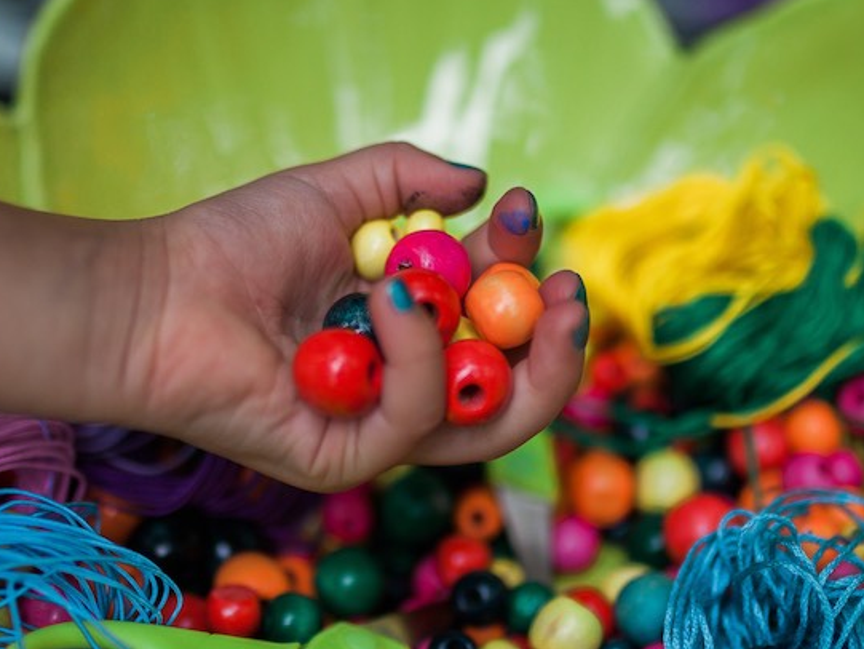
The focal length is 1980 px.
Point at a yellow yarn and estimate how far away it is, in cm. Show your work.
Pixel: (697, 248)
Edges: (590, 293), (821, 195)
Size in the image = √((821 − 590)² + (293 − 195)²) = 251 px
True size ≈ 5.9 cm
Depth = focal length × true size / size in the image = 1980 × 5.9 / 251 = 46.5 cm
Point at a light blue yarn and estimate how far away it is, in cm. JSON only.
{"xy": [807, 621], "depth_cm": 39.5}
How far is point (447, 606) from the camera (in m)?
0.44
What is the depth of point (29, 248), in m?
0.36
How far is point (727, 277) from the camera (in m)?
0.47
